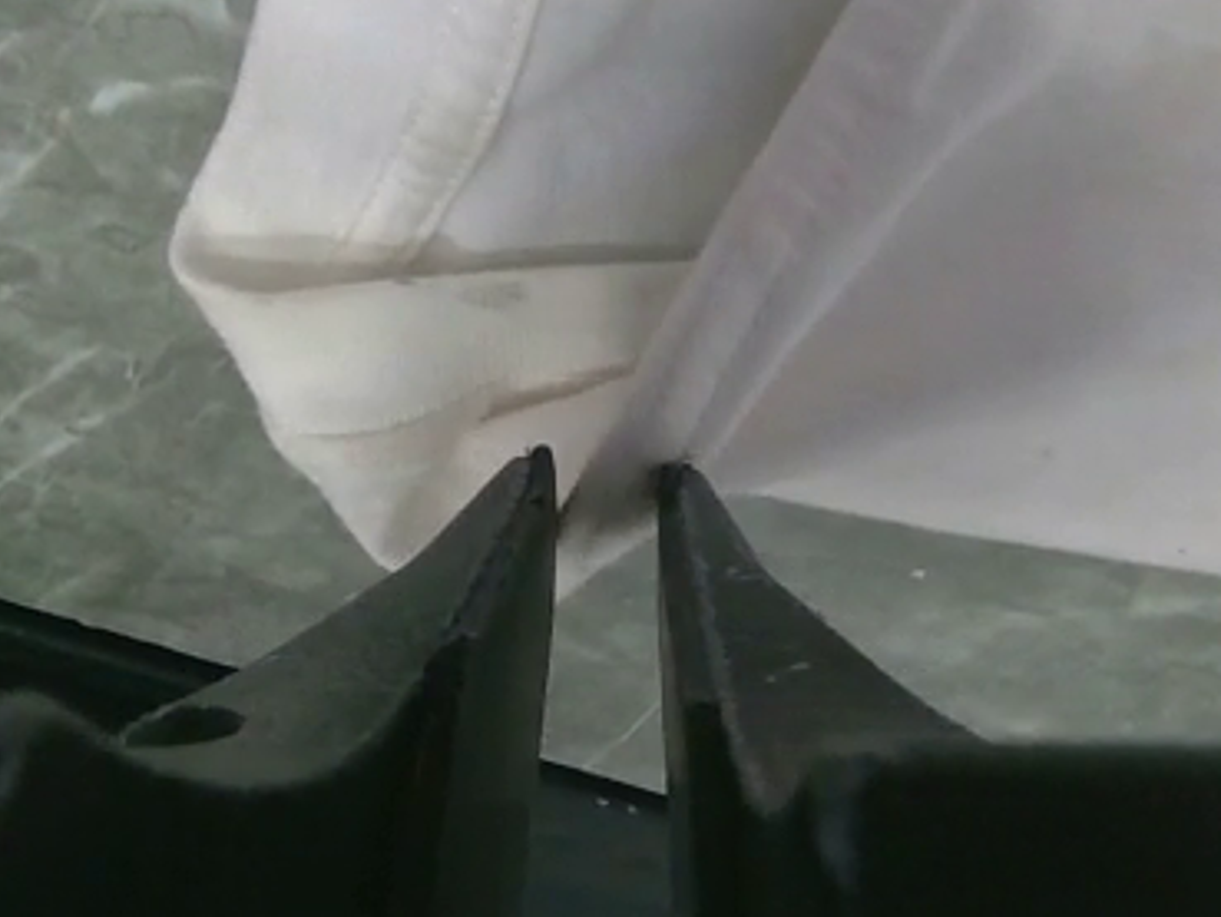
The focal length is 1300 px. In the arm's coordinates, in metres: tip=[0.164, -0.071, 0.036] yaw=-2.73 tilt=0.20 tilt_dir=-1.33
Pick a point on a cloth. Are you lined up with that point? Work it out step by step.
Cloth: at (1186, 163)
Spot straight below the gripper: (608, 322)
Offset right in the image: about 0.070 m
Offset up in the image: about 0.026 m
Image right, in the arm's axes = (cos(yaw), sin(yaw)) = (cos(-2.73), sin(-2.73)) = (-0.916, -0.400)
Image up, in the arm's axes = (-sin(yaw), cos(yaw)) = (0.400, -0.916)
Move = offset right * image right + offset up * image up = 0.070 * (-0.916, -0.400) + 0.026 * (0.400, -0.916) = (-0.054, -0.052) m
Goal = tip + move = (0.164, -0.071) + (-0.054, -0.052) = (0.110, -0.123) m
Length of the move = sqrt((-0.054)^2 + (-0.052)^2) = 0.075 m
Lined up (within 0.02 m)? 0.075 >= 0.02, so no
